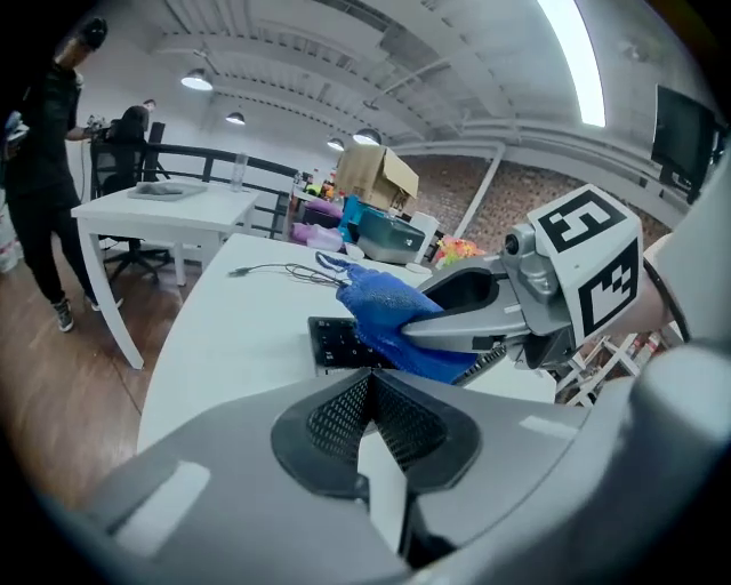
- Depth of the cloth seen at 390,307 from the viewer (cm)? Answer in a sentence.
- The cloth seen at 390,307 has a depth from the camera of 13.4 cm.
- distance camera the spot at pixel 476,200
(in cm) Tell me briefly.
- The depth of the spot at pixel 476,200 is 195.9 cm.
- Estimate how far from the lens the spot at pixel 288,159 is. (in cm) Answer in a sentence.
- From the viewpoint of this photo, the spot at pixel 288,159 is 316.8 cm away.
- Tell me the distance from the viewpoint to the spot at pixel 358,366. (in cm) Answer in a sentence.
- The spot at pixel 358,366 lies at roughly 16.2 cm from the camera.
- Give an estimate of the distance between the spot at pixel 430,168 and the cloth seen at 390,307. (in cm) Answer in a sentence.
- The spot at pixel 430,168 and the cloth seen at 390,307 sit about 369.8 cm from each other.
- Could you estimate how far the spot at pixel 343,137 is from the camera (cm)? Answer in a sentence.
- Seen from the camera, the spot at pixel 343,137 lies at a depth of 340.7 cm.
